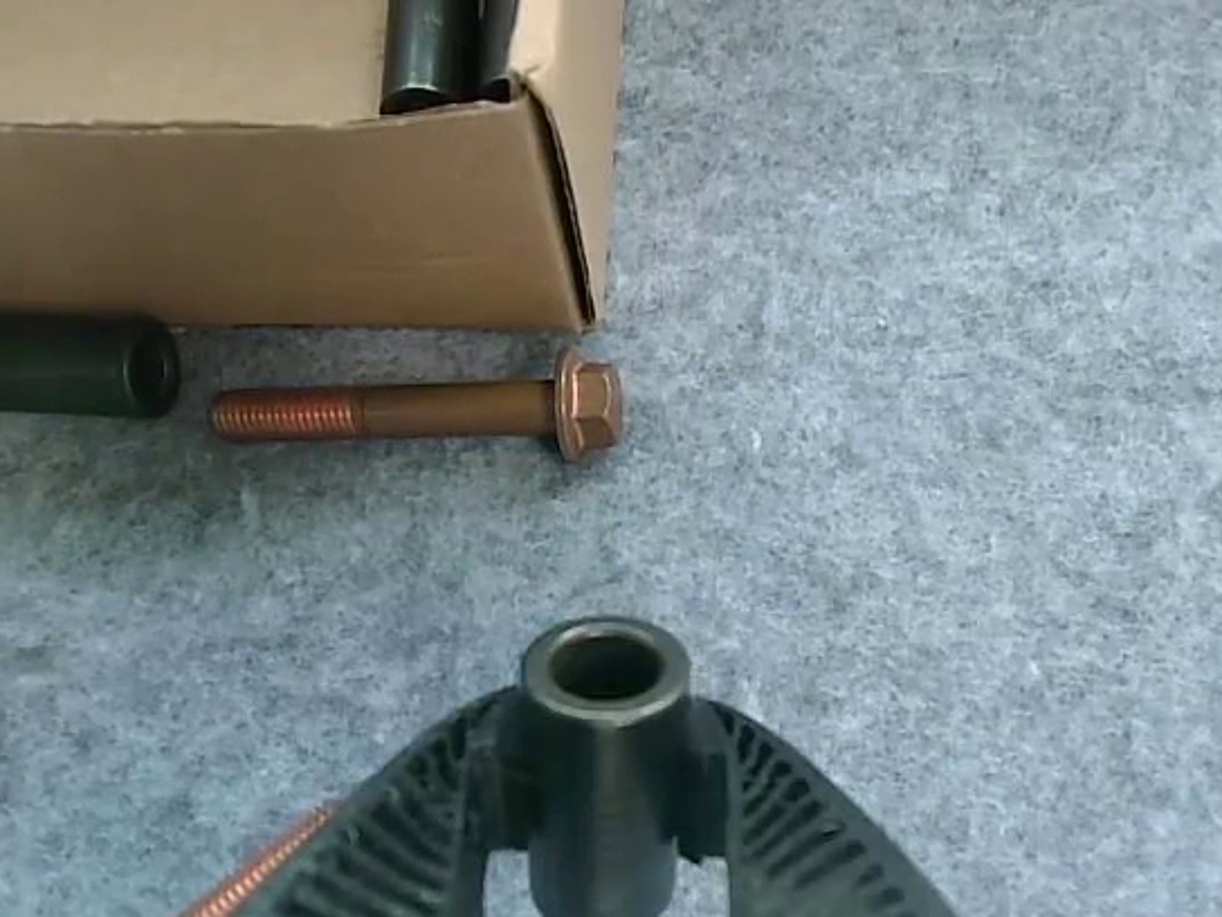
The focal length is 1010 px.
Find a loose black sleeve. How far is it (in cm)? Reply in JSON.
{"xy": [79, 367], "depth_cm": 17.2}
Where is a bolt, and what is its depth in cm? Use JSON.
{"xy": [418, 410], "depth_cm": 18.1}
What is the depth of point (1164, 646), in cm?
17.5
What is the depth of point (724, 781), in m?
0.11
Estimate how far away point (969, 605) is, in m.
0.18
